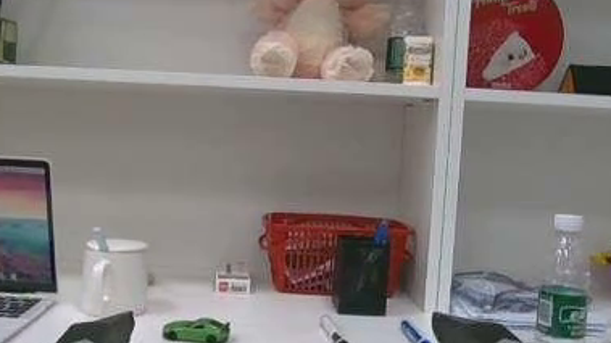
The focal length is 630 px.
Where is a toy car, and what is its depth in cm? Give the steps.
Location: (197, 329)
Opposite edges: (163, 331), (229, 331)
Span in the image = 229 - 163 = 66 px
Physical span ≈ 8.2 cm
Distance = focal length × physical span / span in the image = 630 × 8.2 / 66 = 78.3 cm
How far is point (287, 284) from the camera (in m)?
1.038
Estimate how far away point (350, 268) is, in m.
0.923
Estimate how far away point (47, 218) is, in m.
0.871
